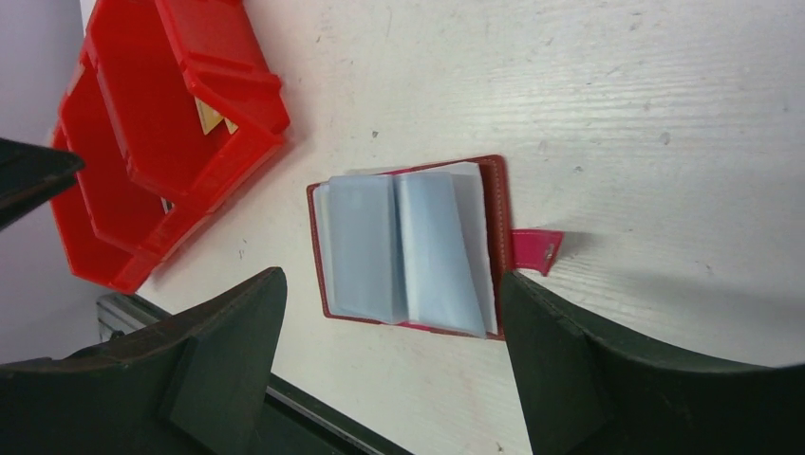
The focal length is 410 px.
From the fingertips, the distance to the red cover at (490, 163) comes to 106 millimeters.
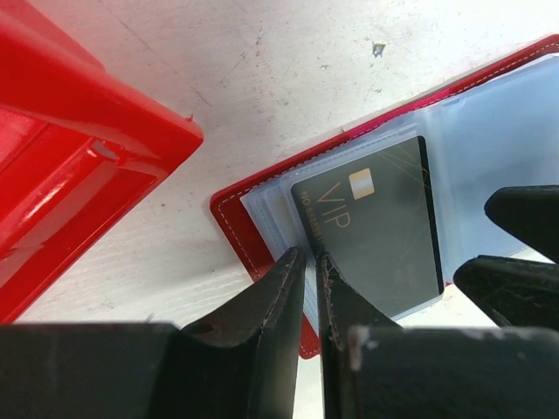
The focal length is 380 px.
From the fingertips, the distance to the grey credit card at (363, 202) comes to 30 millimeters.
